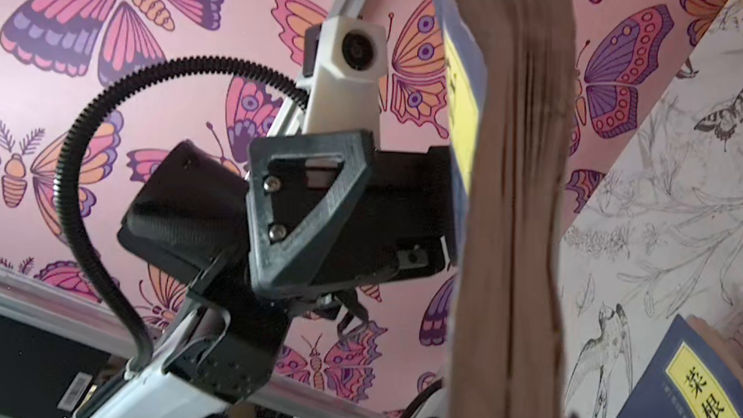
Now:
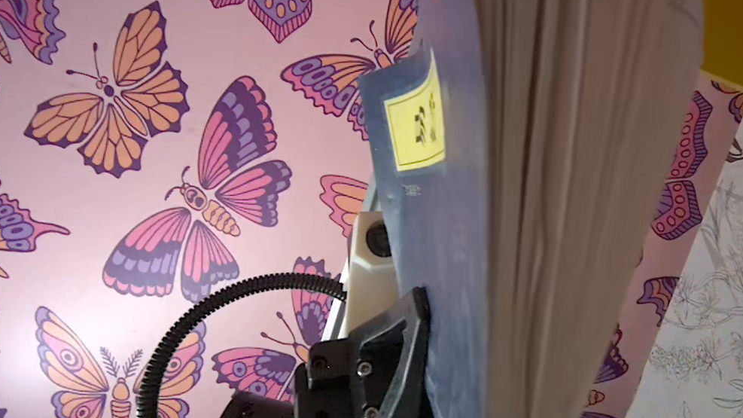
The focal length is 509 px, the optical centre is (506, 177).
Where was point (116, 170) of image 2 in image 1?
out of view
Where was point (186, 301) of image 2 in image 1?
[105, 83]
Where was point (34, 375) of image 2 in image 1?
out of view
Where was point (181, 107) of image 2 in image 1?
out of view
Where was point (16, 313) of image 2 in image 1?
out of view
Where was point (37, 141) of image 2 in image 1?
out of view
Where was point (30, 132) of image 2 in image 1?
out of view
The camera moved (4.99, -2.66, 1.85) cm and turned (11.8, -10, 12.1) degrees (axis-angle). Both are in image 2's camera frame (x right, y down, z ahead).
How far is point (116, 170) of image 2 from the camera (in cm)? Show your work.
In image 1: out of view, so can't triangulate
Depth ≈ 65.0 cm
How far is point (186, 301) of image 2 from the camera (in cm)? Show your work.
In image 1: (105, 83)
Lens distortion: small, but non-square pixels can throw off triangulation
Depth ≈ 67.7 cm
